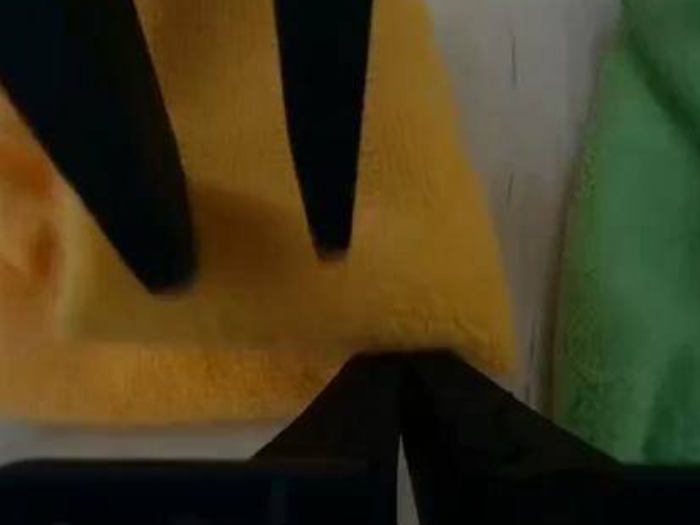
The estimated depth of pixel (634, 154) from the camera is 4.9 inches.
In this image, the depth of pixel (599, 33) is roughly 5.9 inches.
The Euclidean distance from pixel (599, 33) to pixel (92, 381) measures 6.2 inches.
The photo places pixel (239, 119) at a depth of 4.4 inches.
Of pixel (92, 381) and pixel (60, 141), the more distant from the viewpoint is pixel (92, 381).
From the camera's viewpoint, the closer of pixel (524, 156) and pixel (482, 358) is pixel (482, 358).
